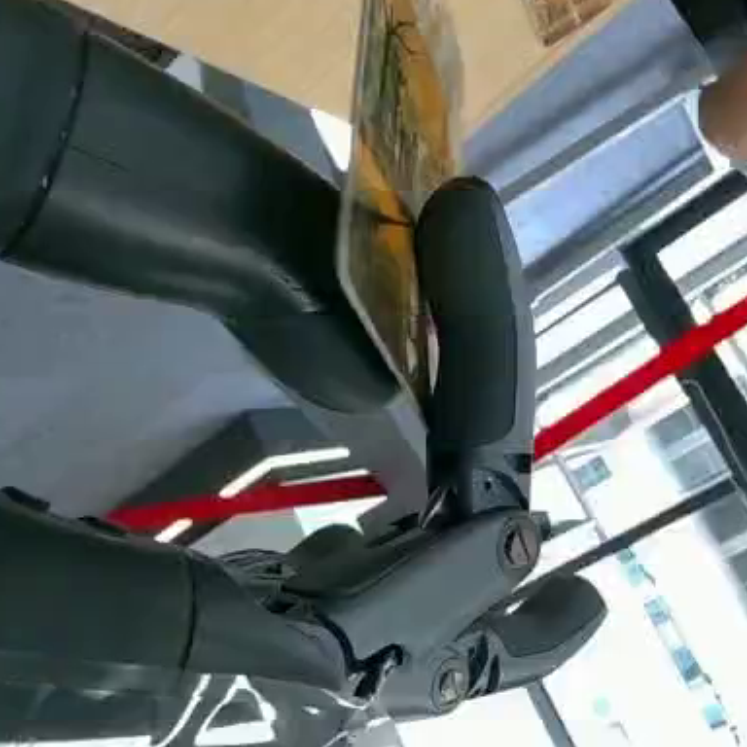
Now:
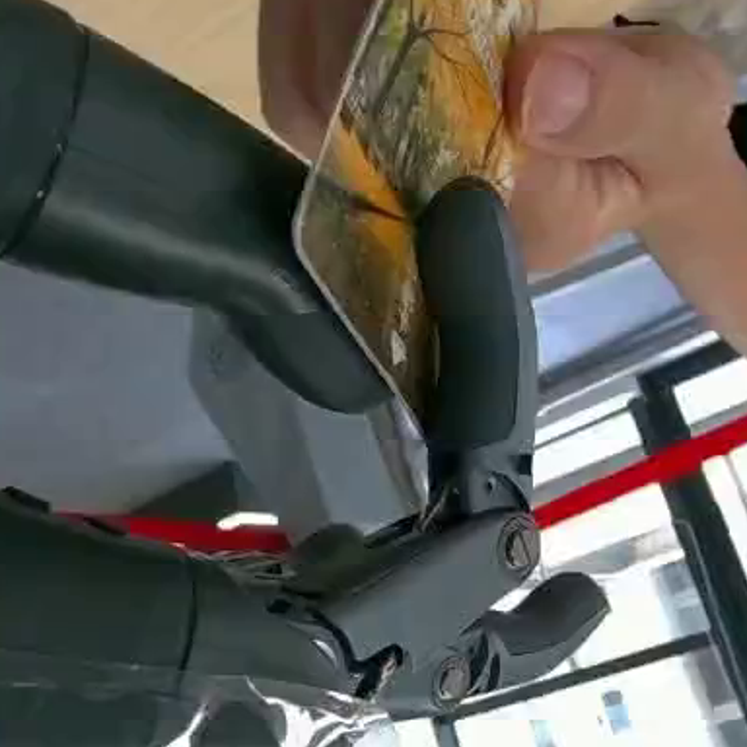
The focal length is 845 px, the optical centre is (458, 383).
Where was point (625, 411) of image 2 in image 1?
[615, 285]
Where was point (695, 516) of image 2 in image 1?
[704, 378]
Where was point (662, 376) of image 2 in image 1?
[650, 243]
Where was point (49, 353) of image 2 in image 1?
[61, 338]
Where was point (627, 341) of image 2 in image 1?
[605, 214]
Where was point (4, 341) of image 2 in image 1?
[17, 335]
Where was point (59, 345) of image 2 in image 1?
[70, 328]
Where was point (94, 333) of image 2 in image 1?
[102, 310]
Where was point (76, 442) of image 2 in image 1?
[98, 418]
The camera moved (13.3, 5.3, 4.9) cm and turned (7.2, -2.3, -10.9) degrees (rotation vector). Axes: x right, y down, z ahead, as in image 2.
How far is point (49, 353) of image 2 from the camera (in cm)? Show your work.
In image 1: (61, 338)
Lens distortion: small
Without the rotation = (61, 338) rotated by (-7.2, 2.3, 10.9) degrees = (108, 374)
Parallax in x = 108 - 49 = 59 px
Pixels from centre = 108 - 458 = -350 px
Depth = (focal length × move right - pixels from centre × move ahead) / parallax = (845 × 13.3 - (-350) × 4.9) / 59 = (11238.5 - (-1715)) / 59 = 12953.5 / 59 = 219.6 cm
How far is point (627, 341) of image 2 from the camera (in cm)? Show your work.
In image 1: (605, 214)
Lens distortion: small
Without the rotation = (605, 214) rotated by (-7.2, 2.3, 10.9) degrees = (657, 354)
Parallax in x = 657 - 627 = 30 px
Pixels from centre = 657 - 458 = 199 px
Depth = (focal length × move right - pixels from centre × move ahead) / parallax = (845 × 13.3 - 199 × 4.9) / 30 = (11238.5 - 975.1) / 30 = 10263.4 / 30 = 342.1 cm
